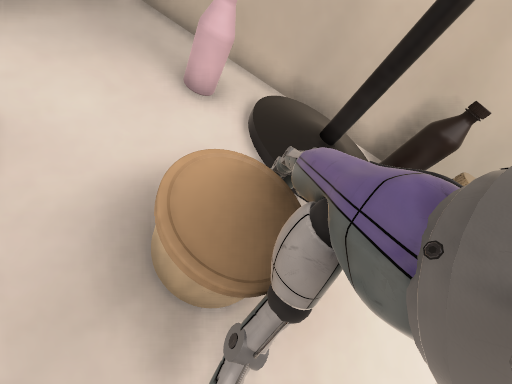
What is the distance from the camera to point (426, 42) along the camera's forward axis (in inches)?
9.36

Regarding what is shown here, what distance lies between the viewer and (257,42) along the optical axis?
39.8cm

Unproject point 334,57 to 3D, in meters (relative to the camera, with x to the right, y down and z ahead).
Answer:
(0.134, -0.229, 0.387)

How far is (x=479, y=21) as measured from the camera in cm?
31.9

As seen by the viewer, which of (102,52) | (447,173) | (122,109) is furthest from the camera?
(447,173)

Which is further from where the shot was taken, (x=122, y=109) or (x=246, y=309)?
(x=122, y=109)

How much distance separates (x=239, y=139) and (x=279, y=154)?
0.182 feet

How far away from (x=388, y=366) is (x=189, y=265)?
0.21 m

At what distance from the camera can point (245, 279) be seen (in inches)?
4.74

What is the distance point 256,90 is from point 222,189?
12.22 inches

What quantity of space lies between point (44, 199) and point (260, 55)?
39.1 cm

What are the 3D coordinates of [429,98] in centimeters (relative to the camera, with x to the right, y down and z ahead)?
(30.1, -16.2, 39.4)

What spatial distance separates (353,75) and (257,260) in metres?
0.40

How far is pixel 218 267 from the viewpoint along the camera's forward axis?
117 mm

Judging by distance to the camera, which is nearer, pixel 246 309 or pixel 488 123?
pixel 246 309

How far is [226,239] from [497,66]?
1.616 ft

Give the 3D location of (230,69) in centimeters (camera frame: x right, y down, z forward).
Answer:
(-4.5, -21.7, 40.2)

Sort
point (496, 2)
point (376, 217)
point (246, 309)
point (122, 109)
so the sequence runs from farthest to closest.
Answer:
point (496, 2)
point (122, 109)
point (246, 309)
point (376, 217)

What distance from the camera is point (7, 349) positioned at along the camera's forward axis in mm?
108

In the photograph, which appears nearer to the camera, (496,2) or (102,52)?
(102,52)

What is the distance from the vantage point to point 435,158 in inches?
14.62

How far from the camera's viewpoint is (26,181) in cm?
15.3

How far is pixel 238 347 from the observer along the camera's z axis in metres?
0.11
